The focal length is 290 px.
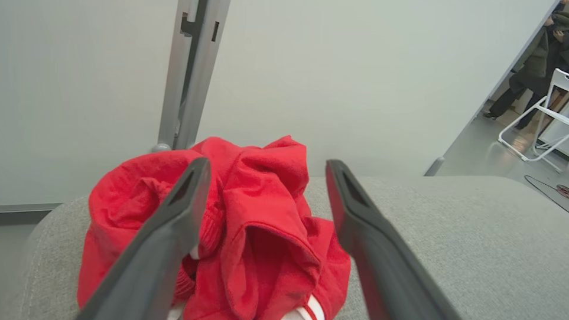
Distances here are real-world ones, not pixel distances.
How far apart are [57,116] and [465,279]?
667 millimetres

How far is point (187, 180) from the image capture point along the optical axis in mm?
95

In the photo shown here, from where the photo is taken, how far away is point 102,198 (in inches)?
7.47

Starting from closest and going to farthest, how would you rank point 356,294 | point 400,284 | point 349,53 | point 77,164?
1. point 400,284
2. point 356,294
3. point 77,164
4. point 349,53

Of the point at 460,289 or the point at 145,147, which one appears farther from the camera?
the point at 145,147

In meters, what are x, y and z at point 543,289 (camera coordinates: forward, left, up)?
(0.416, -0.348, -0.174)

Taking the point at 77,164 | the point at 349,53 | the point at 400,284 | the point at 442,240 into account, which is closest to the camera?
the point at 400,284

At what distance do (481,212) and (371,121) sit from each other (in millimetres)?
368

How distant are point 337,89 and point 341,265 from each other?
53.1cm

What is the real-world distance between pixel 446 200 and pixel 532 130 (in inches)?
151.69

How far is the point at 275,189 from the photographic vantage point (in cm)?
19.1

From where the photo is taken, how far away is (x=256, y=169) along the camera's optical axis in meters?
0.209

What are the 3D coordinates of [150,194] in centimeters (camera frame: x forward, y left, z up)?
(18.7, 8.9, -2.3)

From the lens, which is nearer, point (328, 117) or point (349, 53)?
point (349, 53)

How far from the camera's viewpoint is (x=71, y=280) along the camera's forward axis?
0.738 ft

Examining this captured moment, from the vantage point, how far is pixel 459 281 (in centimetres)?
38.0

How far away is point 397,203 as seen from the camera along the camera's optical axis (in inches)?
19.72

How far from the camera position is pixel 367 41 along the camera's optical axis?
0.653m

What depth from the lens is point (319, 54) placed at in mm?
618

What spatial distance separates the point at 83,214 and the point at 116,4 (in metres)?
0.324

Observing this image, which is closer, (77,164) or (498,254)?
(498,254)

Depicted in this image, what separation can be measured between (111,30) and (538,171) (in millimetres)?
3723

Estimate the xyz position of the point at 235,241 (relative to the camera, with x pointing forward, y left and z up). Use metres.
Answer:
(0.153, 0.026, -0.043)
